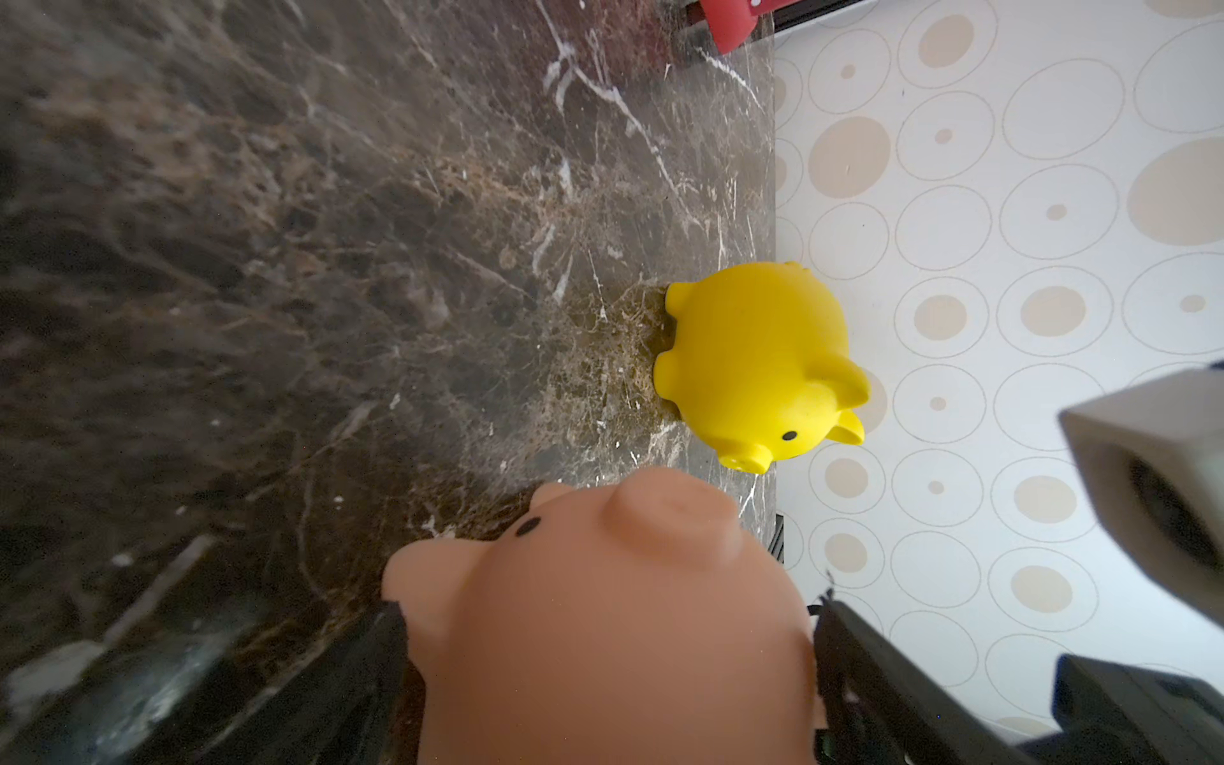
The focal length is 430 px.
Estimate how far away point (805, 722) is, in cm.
8.2
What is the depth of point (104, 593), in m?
0.07
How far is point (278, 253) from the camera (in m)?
0.09
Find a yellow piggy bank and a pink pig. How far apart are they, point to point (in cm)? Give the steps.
Yellow piggy bank: at (758, 375), depth ~ 22.1 cm
Pink pig: at (609, 635), depth ~ 7.9 cm
Difference in the image plane ~ 9.1 cm
Depth difference = 22.1 - 7.9 = 14.2 cm
Straight-line distance = sqrt(difference in the image plane**2 + depth difference**2) = sqrt(9.1**2 + 14.2**2) = 16.9 cm
